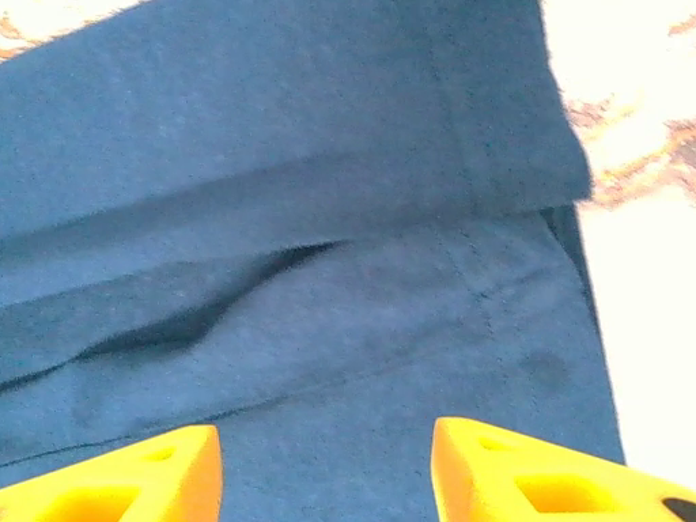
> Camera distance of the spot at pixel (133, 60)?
About 15.3 cm.
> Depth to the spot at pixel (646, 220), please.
About 14.2 cm.
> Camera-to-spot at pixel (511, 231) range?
About 14.7 cm.
